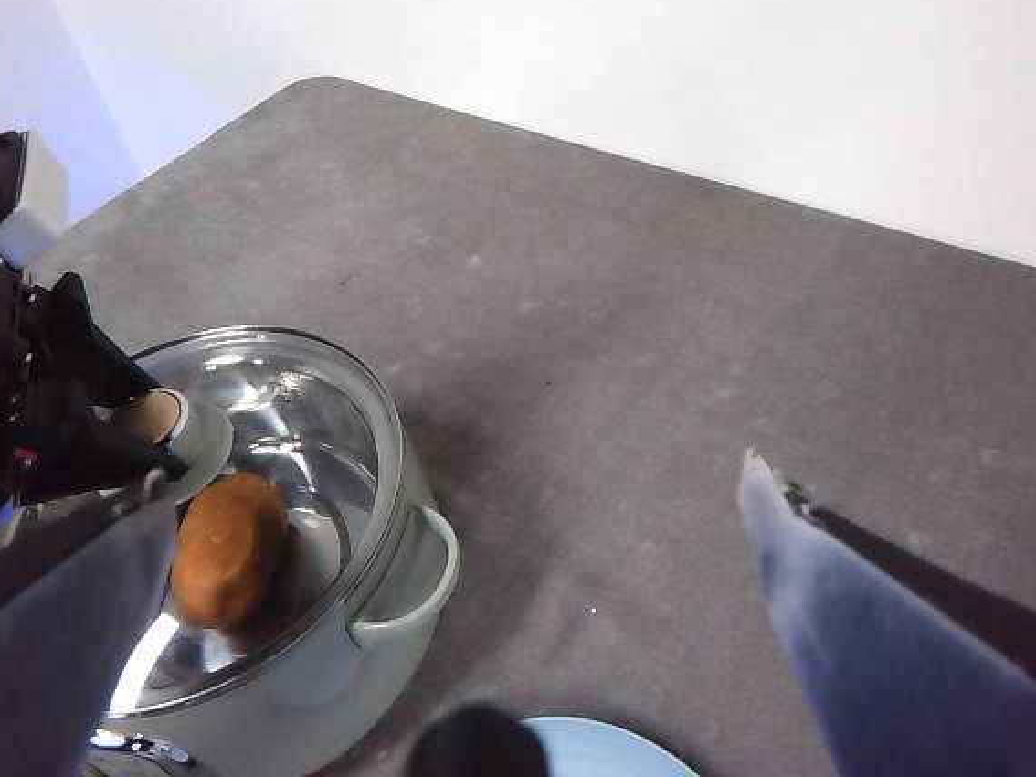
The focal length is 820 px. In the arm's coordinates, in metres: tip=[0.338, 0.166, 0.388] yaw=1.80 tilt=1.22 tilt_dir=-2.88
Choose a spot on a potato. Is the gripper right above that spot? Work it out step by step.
Potato: at (231, 549)
Spot straight below the gripper: below the picture
Gap right in the picture ≈ -0.153 m
Gap up in the picture ≈ 0.176 m
Picture right, in the arm's axes = (cos(yaw), sin(yaw)) = (cos(1.80), sin(1.80)) = (-0.227, 0.974)
Picture up, in the arm's axes = (-sin(yaw), cos(yaw)) = (-0.974, -0.227)
Move = gap right × picture right + gap up × picture up = -0.153 × (-0.227, 0.974) + 0.176 × (-0.974, -0.227) = (-0.137, -0.189) m
Target = tip + move = (0.338, 0.166) + (-0.137, -0.189) = (0.201, -0.023) m
Length of the move = √((-0.137)² + (-0.189)²) = 0.233 m
Lined up (within 0.02 m)? 0.233 ≥ 0.02, so no
